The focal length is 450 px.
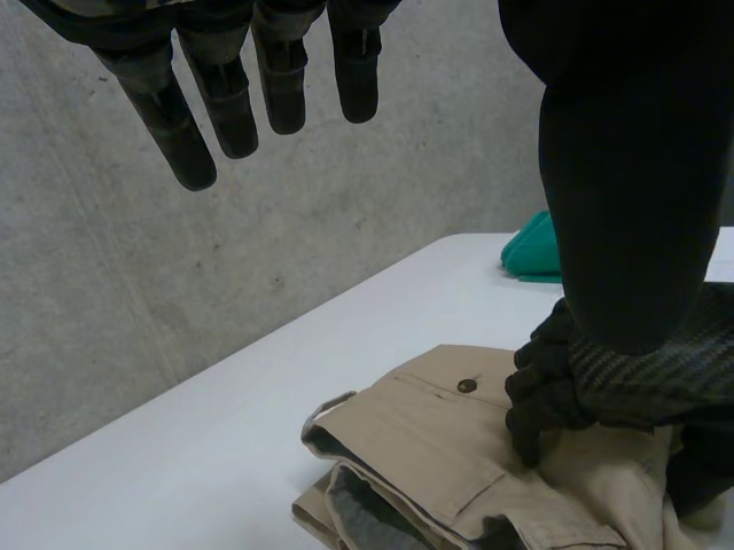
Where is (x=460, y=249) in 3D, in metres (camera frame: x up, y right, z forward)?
(0.059, 0.183, 0.893)

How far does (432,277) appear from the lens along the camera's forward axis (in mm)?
783

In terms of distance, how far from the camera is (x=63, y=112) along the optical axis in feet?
1.83

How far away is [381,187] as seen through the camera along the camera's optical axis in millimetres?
896

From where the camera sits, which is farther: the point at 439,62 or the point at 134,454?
the point at 439,62

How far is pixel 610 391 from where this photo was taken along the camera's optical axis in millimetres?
234

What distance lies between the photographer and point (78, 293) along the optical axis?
580 mm

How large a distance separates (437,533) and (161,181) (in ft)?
1.89

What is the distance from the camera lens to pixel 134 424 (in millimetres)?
584

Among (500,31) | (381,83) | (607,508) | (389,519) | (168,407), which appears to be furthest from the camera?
(500,31)

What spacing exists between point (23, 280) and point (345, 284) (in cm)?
49.1

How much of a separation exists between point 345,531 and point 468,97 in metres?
0.98

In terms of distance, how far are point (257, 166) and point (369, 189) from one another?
238mm

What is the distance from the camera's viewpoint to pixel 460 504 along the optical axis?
272 mm

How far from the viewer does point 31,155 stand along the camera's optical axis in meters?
0.54

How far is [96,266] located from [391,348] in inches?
15.88

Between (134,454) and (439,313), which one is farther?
(439,313)

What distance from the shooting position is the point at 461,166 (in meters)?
1.05

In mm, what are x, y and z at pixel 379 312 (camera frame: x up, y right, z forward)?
(-52, 17, 708)

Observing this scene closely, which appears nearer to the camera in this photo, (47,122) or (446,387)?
(446,387)

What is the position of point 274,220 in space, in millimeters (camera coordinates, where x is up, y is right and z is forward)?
(97, -156, 753)

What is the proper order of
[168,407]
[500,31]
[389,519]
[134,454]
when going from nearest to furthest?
[389,519]
[134,454]
[168,407]
[500,31]

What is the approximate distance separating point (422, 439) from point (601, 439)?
0.398ft
